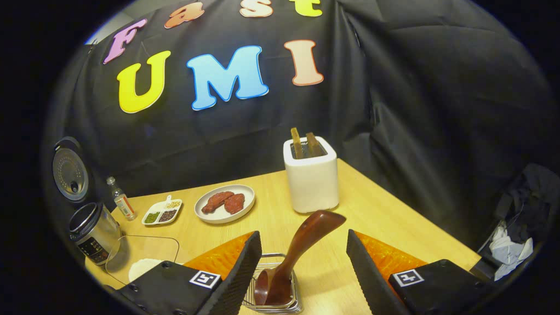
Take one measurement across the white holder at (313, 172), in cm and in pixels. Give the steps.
Real span ≈ 11.4 cm
Edges: (287, 177), (337, 170)
Span in the image = √((337 - 287)² + (177 - 170)²) = 50 px
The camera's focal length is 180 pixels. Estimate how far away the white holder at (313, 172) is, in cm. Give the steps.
Depth = focal length × real span / span in the image = 180 × 11.4 / 50 = 41.0 cm
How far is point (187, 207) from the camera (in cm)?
50.1
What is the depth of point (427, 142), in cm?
68.7
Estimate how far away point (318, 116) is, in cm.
85.1
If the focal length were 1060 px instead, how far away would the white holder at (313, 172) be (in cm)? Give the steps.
Depth = focal length × real span / span in the image = 1060 × 11.4 / 50 = 241.7 cm
